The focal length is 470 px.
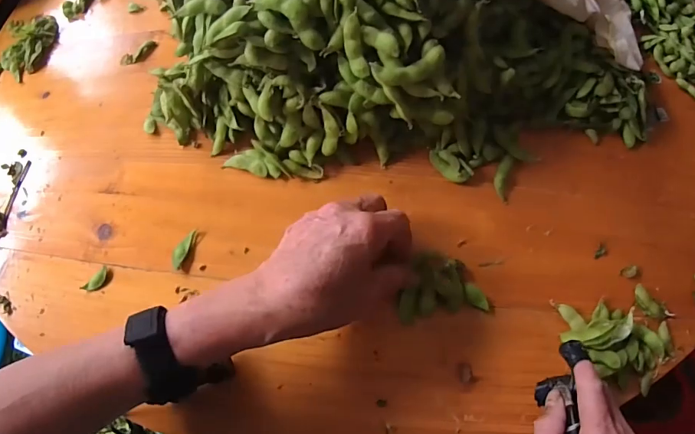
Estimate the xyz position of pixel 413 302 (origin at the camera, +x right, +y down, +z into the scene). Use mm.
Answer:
(51, 65, 351)

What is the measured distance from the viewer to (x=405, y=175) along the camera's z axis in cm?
39.8

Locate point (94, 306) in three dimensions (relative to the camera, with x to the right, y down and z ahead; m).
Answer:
(-0.218, 0.076, 0.357)

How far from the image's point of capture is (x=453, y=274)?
352mm

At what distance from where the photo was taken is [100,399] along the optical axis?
22.9cm

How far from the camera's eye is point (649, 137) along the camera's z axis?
40.9 centimetres

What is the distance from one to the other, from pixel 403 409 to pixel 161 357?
7.00 inches

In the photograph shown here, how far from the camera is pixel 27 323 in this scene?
35.1 cm

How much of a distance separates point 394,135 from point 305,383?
8.46 inches

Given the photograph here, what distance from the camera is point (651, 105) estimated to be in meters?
0.422

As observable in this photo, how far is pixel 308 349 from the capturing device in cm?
34.3

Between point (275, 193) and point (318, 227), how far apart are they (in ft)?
0.361

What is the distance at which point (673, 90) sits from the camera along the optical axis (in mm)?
436

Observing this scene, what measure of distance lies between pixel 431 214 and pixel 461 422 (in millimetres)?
168

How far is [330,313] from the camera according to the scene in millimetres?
277

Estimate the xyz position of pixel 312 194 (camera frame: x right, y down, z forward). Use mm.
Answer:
(-29, -19, 394)
